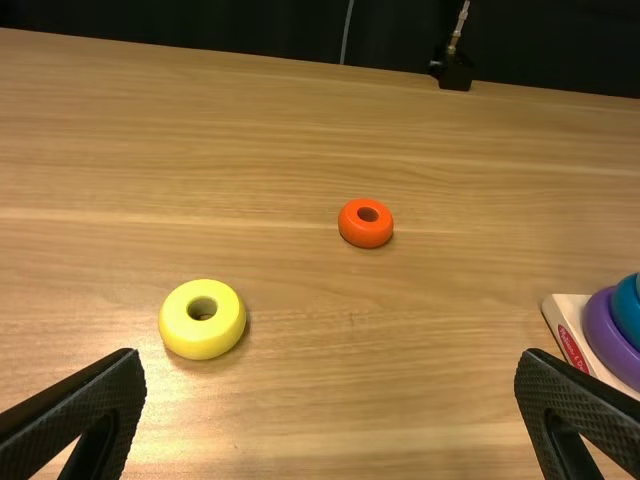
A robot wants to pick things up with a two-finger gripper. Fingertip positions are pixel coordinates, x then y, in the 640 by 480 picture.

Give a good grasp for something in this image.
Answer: [[140, 338], [262, 316]]

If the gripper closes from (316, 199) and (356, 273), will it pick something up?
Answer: No

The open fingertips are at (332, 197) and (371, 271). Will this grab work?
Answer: Yes

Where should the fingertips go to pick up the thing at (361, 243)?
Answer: [[324, 218], [403, 240]]

